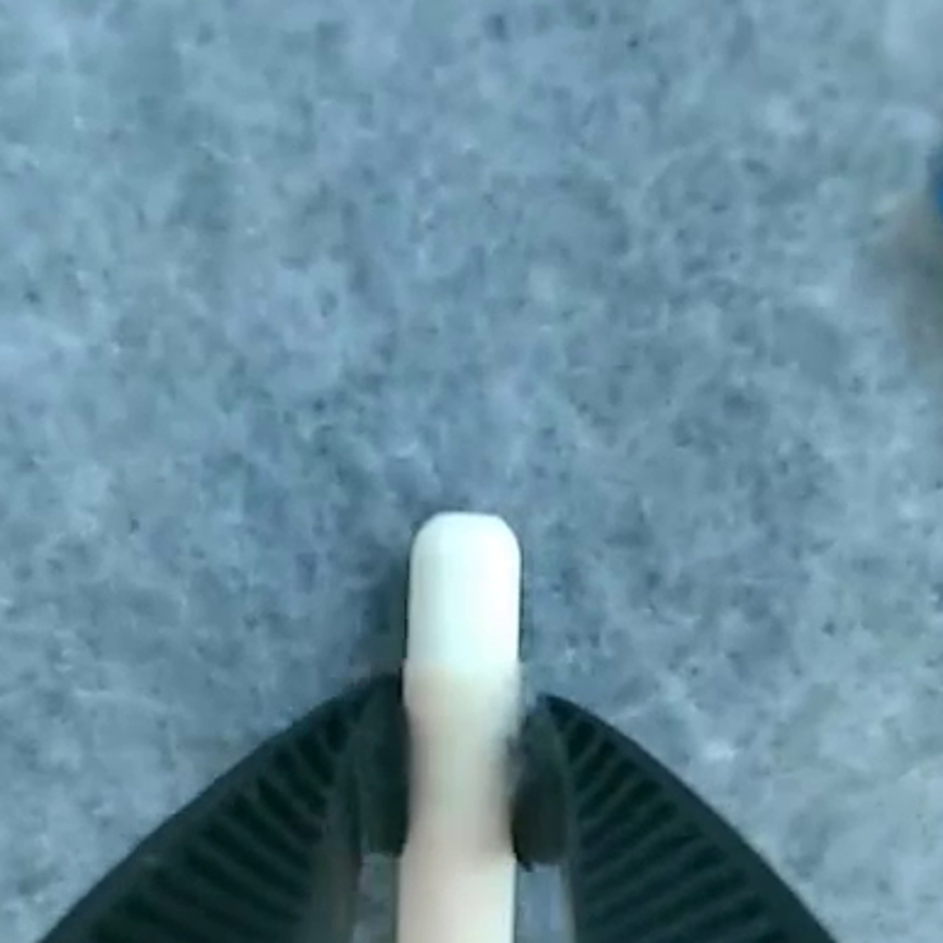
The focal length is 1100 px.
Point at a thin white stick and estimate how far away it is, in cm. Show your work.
Position in the image: (459, 588)
Edge pixels: (409, 798), (509, 801)
Size in pixels = √((509 - 409)² + (801 - 798)²) = 100 px
Real size ≈ 1.0 cm
Depth = focal length × real size / size in pixels = 1100 × 1.0 / 100 = 11.0 cm
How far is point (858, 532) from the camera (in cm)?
11.9
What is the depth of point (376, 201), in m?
0.11
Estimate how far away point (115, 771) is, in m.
0.12
